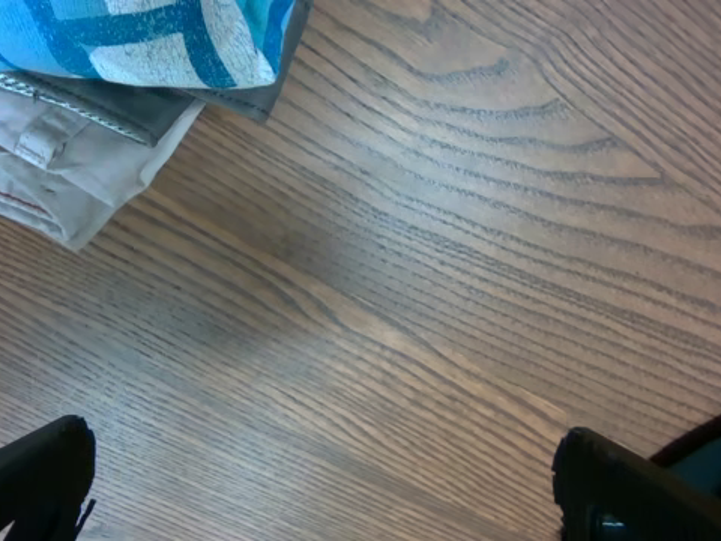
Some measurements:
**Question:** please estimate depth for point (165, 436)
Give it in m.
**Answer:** Somewhere near 0.226 m.

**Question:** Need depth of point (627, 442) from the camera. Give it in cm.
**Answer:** The camera is 26.9 cm from point (627, 442).

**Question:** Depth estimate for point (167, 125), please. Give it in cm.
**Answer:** It's about 16.2 cm away.

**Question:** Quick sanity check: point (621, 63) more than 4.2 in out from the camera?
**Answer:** yes

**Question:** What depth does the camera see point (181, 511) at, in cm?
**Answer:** Roughly 23.8 cm.

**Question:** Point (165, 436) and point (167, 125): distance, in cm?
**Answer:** It comes to 14.6 cm.

